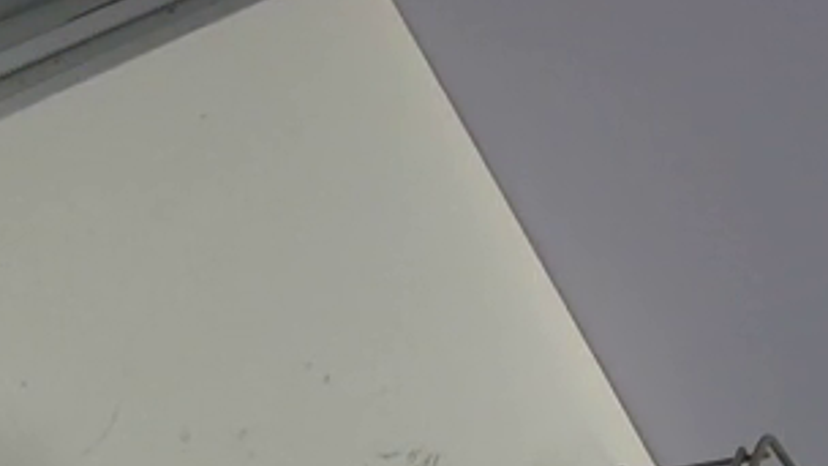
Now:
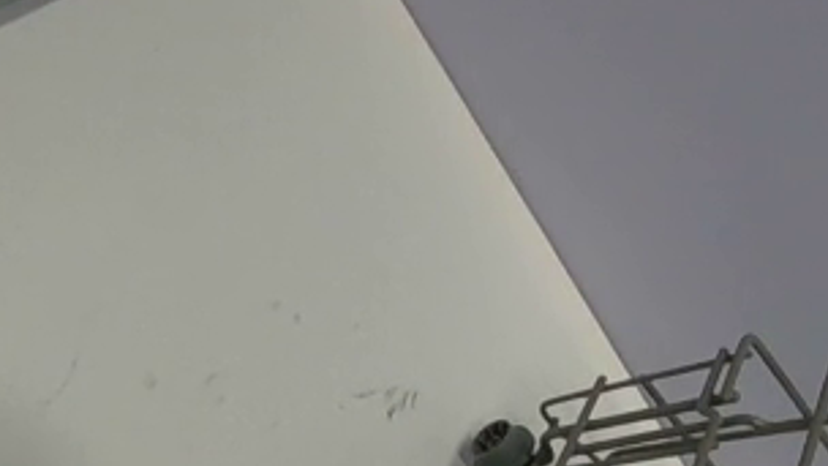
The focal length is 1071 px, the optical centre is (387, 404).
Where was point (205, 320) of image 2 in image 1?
[242, 388]
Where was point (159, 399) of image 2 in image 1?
[193, 463]
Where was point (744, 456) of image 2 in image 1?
out of view
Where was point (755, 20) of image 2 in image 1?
[789, 132]
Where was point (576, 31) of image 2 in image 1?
[614, 131]
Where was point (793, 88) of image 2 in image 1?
[823, 199]
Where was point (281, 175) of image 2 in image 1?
[323, 252]
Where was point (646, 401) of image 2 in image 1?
out of view
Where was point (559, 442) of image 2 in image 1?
out of view
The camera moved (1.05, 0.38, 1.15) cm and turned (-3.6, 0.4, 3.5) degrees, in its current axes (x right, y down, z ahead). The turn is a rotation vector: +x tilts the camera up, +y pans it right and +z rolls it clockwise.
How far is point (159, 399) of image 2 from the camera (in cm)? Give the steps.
Match in image 1: (193, 463)
Lens distortion: small
With the camera's turn undone = (193, 463) rotated by (3.6, -0.4, -3.5) degrees = (188, 408)
Parallax in x = 188 − 159 = 29 px
Pixels from centre = 188 − 387 = -199 px
Depth = (focal length × move right − pixels from centre × move ahead) ÷ parallax = (1071 × 1.05 − (-199) × 1.15) ÷ 29 = (1124.55 − (-228.85)) ÷ 29 = 1353.4 ÷ 29 = 46.7 cm
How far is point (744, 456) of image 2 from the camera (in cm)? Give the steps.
Match in image 1: out of view, so can't triangulate
Depth by eye ≈ 66.6 cm
